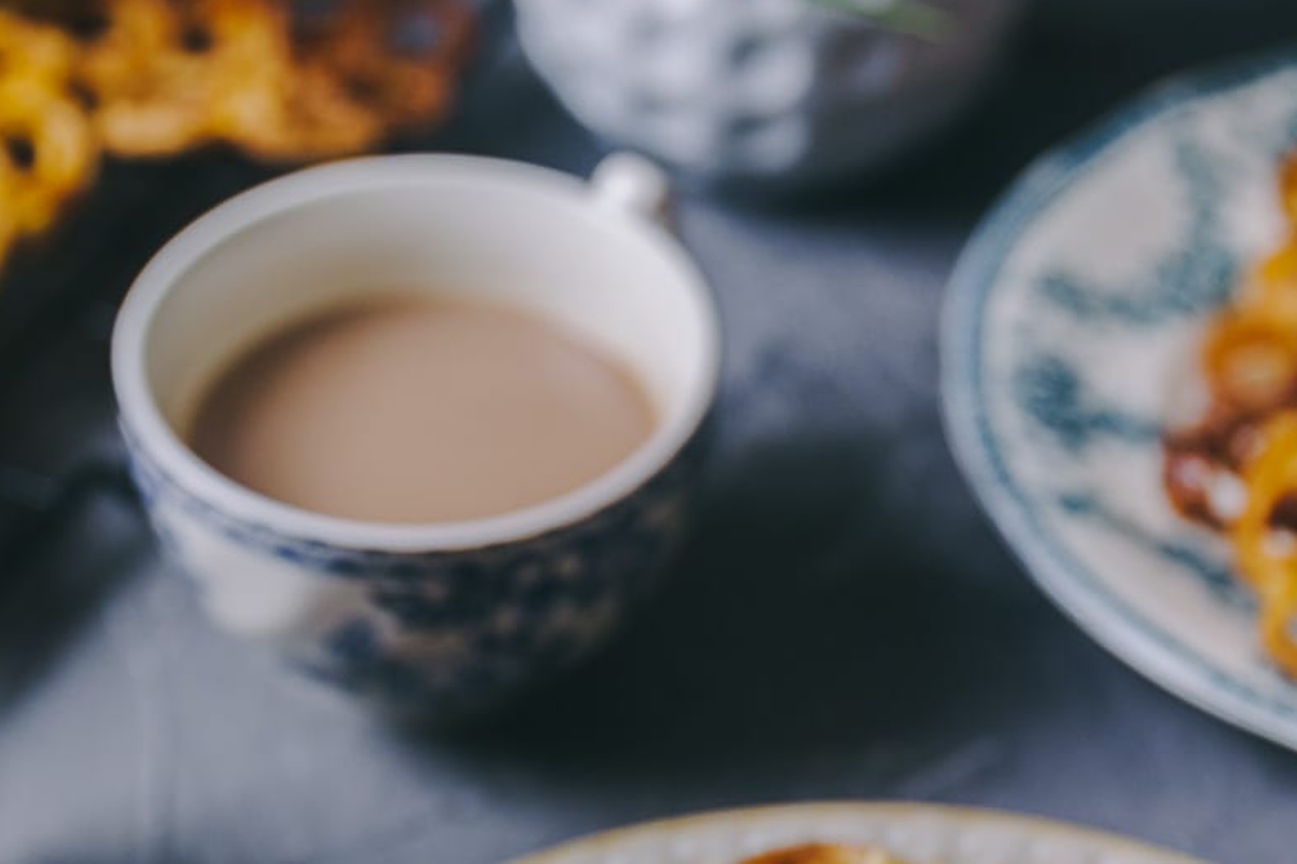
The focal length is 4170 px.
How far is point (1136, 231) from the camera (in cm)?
65.0
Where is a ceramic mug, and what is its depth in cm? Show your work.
Location: (424, 572)
Edge pixels: (155, 521), (712, 304)
Apparent size = √((712 − 155)² + (521 − 304)²) = 598 px
Real size ≈ 8.5 cm
Distance from the camera = focal length × real size ÷ apparent size = 4170 × 8.5 ÷ 598 = 59.3 cm
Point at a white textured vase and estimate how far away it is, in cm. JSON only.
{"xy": [759, 32], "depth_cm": 66.9}
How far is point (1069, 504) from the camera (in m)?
0.602
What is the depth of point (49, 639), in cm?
63.4
